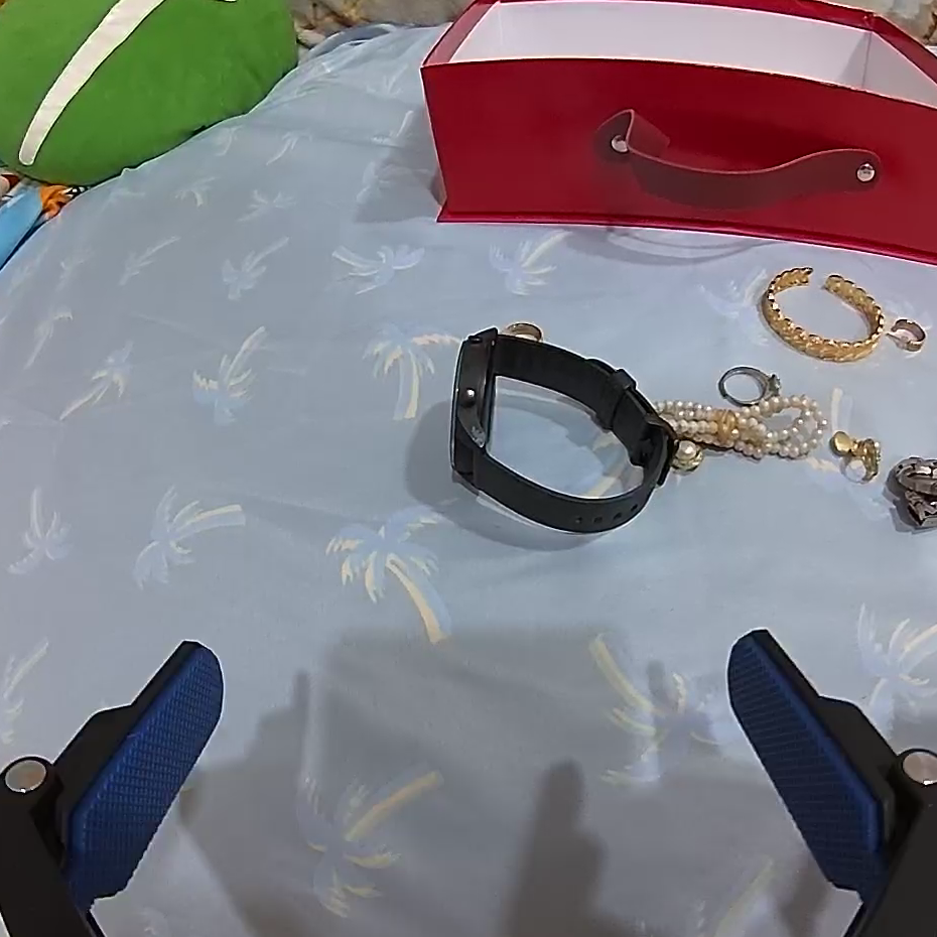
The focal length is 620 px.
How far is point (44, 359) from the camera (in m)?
0.315
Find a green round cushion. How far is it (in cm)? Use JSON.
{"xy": [125, 52], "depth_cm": 43.3}
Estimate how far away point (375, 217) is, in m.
0.341
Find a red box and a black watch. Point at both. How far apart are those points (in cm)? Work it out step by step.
Red box: pixel (583, 98), depth: about 25.5 cm
Black watch: pixel (489, 357), depth: about 20.0 cm
Offset in the image plane: about 14.5 cm
Depth offset = 25.5 - 20.0 = 5.5 cm
Total distance = sqrt(offset in the image plane^2 + depth offset^2) = sqrt(14.5^2 + 5.5^2) = 15.5 cm
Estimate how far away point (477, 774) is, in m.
0.161
